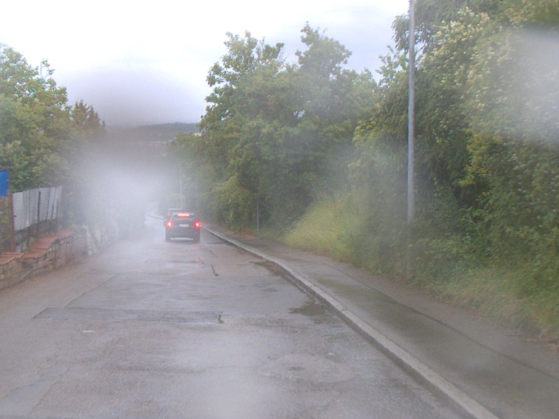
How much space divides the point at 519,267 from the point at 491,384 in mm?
4502

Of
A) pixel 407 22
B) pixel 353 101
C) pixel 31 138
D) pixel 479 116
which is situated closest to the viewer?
pixel 479 116

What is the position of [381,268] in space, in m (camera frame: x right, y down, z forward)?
(2.09, 1.16, 18.00)

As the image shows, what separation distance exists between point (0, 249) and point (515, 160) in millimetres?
9627

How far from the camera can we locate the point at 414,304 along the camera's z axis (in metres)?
12.7

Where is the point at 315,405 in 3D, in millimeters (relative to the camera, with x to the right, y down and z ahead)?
(284, 1476, 6912)

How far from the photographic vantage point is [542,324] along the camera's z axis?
9.09m

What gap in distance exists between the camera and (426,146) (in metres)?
15.5

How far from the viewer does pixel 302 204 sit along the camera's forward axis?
115ft

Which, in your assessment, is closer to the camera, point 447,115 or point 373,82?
point 447,115

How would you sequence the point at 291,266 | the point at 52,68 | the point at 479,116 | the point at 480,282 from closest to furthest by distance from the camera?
the point at 480,282 < the point at 479,116 < the point at 291,266 < the point at 52,68

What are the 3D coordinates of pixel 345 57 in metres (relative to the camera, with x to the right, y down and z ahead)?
(2.73, -5.99, 36.36)

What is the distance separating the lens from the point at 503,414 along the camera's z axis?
20.8 feet

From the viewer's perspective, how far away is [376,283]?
16212 mm

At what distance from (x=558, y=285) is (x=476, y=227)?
4.23 meters

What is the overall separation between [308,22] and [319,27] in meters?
1.33

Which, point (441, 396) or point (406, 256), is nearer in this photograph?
point (441, 396)

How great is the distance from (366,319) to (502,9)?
5.66 meters

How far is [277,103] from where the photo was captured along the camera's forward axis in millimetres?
33360

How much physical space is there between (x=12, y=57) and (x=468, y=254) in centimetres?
2944

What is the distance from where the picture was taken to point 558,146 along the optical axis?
33.6 ft

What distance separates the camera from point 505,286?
11.0 meters

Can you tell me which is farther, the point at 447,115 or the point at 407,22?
the point at 407,22
